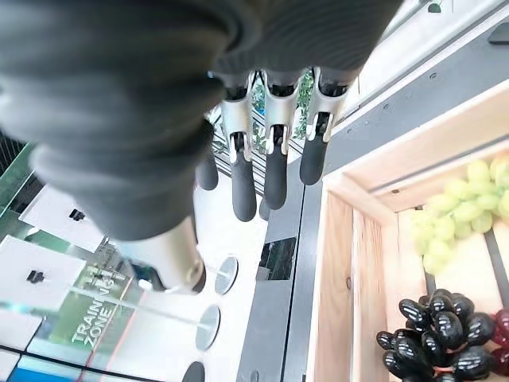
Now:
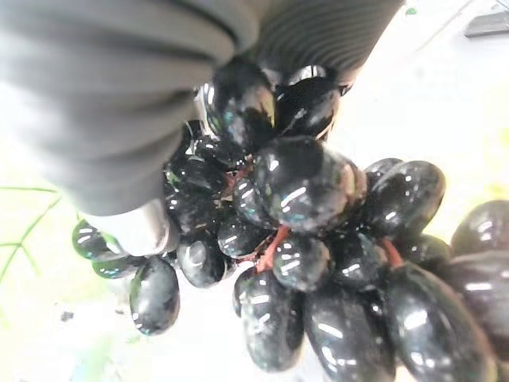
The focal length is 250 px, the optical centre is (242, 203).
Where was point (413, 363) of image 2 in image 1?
out of view
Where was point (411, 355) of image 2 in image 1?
out of view
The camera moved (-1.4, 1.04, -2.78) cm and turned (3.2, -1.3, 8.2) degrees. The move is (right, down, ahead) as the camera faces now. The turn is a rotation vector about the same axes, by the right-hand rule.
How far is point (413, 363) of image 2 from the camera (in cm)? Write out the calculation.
Match in image 1: out of view, so can't triangulate
Depth by eye ≈ 5.3 cm
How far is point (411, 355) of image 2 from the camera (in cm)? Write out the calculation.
Match in image 1: out of view, so can't triangulate
Depth by eye ≈ 5.3 cm
